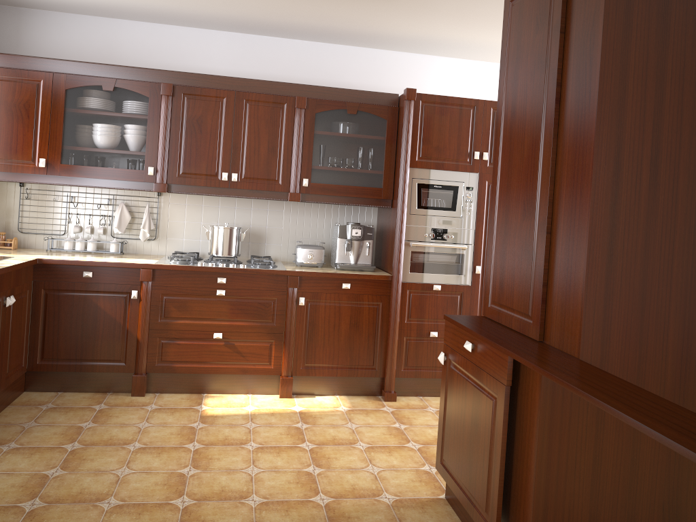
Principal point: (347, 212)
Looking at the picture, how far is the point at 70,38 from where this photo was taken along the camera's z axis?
4142 millimetres

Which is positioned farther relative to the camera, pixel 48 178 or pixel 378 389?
pixel 378 389

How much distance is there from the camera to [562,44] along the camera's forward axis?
2.13 metres

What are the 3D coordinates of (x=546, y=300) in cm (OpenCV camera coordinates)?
(71, 31, 214)

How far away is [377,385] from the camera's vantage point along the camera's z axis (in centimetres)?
399

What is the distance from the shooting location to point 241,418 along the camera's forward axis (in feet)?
11.2

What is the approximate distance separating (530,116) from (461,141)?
1738 mm

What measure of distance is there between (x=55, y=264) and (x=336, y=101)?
2.01 m

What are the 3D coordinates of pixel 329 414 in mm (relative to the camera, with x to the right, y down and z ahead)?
(-107, 1198, 3564)

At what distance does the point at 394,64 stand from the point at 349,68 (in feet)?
1.16

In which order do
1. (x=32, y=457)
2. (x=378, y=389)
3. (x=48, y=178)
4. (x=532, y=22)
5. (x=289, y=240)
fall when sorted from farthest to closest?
(x=289, y=240)
(x=378, y=389)
(x=48, y=178)
(x=32, y=457)
(x=532, y=22)

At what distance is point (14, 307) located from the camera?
3.31 meters

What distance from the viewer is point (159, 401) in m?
3.60

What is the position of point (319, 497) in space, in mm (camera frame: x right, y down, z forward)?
(-122, 1202, 2541)

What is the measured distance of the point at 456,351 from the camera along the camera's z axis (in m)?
2.45

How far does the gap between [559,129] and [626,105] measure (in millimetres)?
255

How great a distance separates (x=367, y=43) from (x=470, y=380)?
282 centimetres

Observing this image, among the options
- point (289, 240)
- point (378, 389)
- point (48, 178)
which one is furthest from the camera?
point (289, 240)

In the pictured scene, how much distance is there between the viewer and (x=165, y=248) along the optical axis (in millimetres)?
4273

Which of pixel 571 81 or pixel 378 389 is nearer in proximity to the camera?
pixel 571 81

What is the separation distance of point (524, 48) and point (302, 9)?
1774 millimetres

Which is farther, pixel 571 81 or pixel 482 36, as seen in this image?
pixel 482 36

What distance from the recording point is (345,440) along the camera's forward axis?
3.18 m
